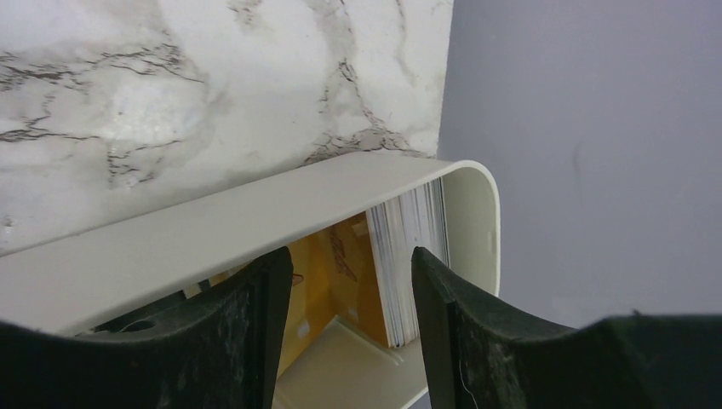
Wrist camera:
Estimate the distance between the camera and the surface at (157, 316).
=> 7.9 cm.
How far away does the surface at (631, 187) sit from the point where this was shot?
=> 20.5 cm.
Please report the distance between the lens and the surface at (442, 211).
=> 19.5 cm.
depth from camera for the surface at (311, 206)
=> 13.7 cm.
